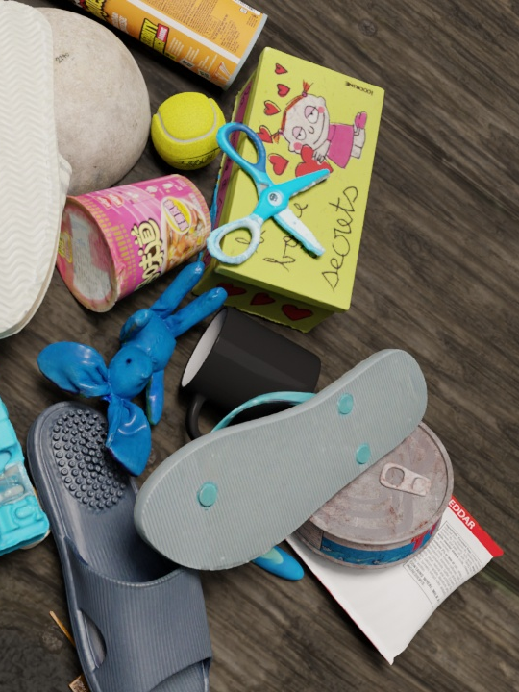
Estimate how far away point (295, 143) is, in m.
0.73
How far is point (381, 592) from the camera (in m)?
0.71
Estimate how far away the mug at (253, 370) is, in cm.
71.1
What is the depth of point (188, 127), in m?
0.74
